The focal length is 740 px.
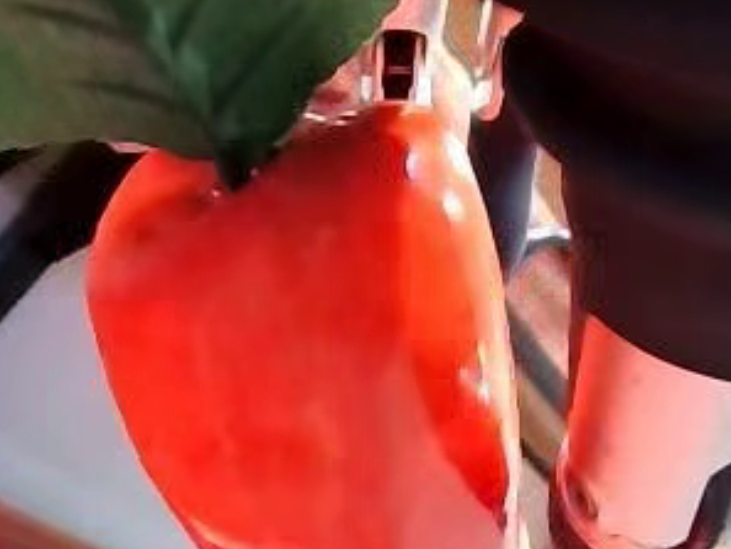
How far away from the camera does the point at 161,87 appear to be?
0.339 feet

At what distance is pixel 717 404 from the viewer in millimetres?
128

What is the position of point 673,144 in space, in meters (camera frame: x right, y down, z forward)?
(0.036, -0.015, 0.088)

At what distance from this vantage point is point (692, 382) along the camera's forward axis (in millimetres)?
125

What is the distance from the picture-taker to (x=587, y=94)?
0.093 m

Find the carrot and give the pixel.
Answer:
[340, 409]

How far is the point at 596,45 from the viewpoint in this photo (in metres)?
0.077

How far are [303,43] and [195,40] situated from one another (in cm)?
1.6

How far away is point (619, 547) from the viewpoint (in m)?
0.170

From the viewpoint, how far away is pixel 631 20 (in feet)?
0.235

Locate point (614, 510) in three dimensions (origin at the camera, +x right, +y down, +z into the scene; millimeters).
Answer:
(54, 51, 162)

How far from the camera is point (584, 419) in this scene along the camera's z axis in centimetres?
15.2
